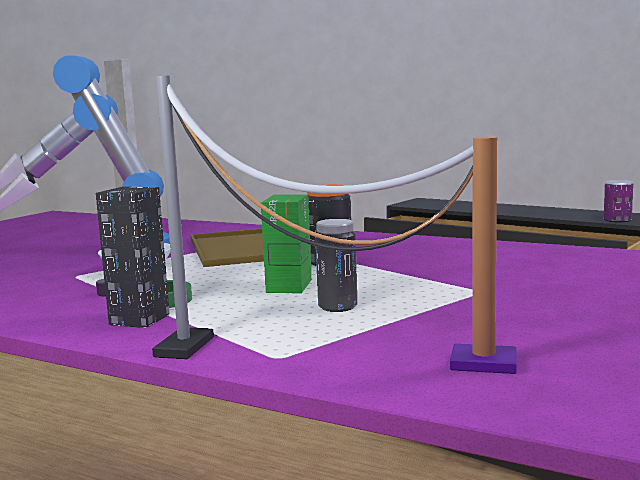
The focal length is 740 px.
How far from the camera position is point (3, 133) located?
12.877ft

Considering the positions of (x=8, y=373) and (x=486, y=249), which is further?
(x=8, y=373)

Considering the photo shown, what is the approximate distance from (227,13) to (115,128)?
2523mm

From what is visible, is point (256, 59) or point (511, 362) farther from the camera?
point (256, 59)

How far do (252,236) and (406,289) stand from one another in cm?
59.9

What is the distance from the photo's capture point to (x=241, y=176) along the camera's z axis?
4100 millimetres

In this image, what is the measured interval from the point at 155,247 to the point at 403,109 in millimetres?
3162

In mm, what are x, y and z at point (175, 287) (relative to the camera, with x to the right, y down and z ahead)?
(-195, 64, 1000)

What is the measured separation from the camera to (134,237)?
1088 millimetres

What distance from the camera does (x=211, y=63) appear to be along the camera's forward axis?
3.97 m

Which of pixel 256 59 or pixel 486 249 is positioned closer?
pixel 486 249

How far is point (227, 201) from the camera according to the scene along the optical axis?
4.12 meters

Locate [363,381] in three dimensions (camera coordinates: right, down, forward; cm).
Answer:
(5.2, 16.8, 88.1)

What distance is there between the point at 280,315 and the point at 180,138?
3.03m

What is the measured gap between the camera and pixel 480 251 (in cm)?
88.1

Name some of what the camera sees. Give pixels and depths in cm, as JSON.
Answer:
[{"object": "box", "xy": [286, 250], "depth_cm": 125.9}]

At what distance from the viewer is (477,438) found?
75.0 centimetres

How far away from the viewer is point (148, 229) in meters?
1.11
